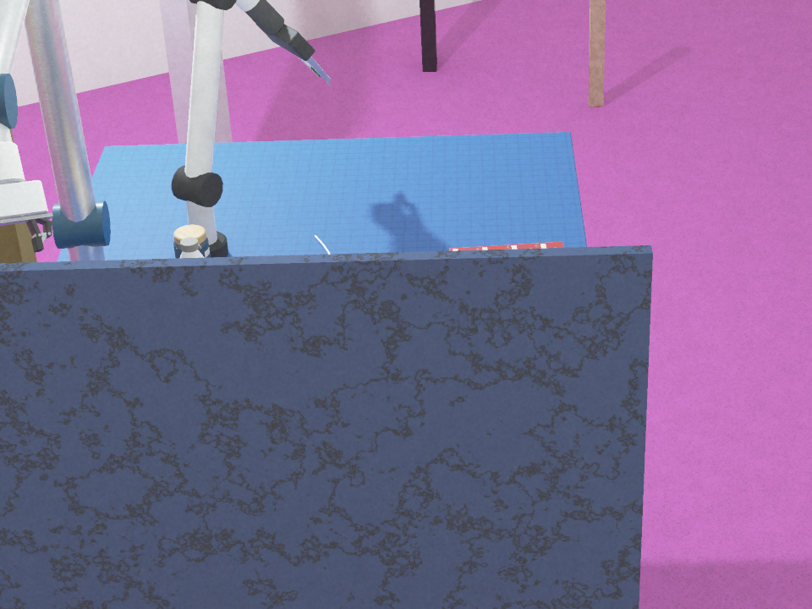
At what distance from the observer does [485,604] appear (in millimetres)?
2259

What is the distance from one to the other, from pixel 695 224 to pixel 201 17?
2476mm

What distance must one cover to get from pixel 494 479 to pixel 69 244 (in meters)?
1.057

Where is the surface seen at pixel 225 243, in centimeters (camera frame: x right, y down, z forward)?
(-33.8, -11.5, 299.2)

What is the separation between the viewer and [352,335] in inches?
79.81

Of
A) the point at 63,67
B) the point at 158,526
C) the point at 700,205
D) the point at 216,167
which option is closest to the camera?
the point at 158,526

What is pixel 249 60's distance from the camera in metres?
6.214

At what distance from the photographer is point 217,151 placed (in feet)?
11.151

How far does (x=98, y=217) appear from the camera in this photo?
9.268ft

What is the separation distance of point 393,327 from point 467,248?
882 mm

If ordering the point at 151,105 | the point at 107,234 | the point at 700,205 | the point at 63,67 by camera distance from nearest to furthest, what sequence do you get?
the point at 63,67
the point at 107,234
the point at 700,205
the point at 151,105

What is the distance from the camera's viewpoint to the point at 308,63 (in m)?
3.173

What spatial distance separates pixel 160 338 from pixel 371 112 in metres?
3.795

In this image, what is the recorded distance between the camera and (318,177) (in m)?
3.276

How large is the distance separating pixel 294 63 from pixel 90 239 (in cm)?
343.6

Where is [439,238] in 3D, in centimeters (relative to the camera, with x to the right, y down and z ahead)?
(6.3, -12.4, 303.2)

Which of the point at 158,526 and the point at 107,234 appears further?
the point at 107,234

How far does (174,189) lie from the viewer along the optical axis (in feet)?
9.617

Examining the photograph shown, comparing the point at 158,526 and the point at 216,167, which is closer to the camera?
the point at 158,526

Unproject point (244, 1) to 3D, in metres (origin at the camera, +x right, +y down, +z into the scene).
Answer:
(-0.305, -0.570, 3.006)

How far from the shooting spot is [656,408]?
4124 millimetres

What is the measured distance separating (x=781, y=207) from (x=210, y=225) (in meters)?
2.563

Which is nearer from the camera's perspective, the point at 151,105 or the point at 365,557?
the point at 365,557
